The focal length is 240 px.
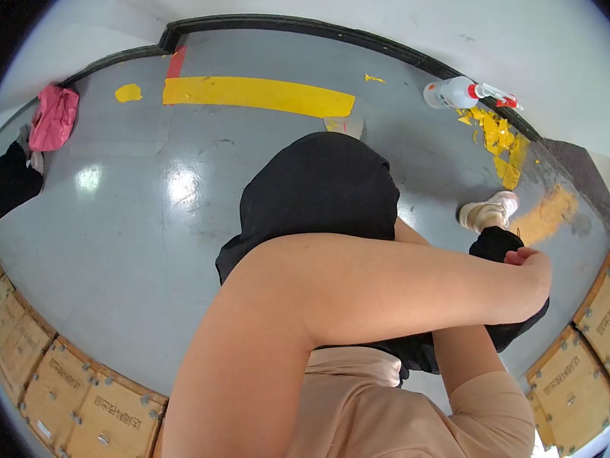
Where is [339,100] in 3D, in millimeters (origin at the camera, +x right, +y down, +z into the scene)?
(77, -310, 500)

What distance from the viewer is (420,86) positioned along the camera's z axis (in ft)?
1.527

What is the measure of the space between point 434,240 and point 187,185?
741 millimetres

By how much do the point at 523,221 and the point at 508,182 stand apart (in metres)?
0.208

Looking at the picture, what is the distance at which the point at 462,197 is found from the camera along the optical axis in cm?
58.7

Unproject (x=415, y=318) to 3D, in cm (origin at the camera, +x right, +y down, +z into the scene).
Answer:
(6.3, 5.1, 11.6)

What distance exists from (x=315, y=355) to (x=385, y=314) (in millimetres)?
237

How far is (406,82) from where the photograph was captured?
46.5 centimetres

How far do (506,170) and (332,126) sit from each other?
0.578 m

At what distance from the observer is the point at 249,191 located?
0.215 m

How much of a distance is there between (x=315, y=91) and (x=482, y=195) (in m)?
0.581

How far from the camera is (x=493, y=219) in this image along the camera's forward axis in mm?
490

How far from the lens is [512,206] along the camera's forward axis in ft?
1.723

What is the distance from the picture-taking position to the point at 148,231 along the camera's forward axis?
68.2cm

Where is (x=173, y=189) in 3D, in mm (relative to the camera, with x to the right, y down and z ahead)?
(-396, -122, 618)

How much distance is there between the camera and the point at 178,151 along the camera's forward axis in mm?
569

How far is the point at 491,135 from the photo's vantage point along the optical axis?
487 mm

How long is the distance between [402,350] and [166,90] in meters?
0.840
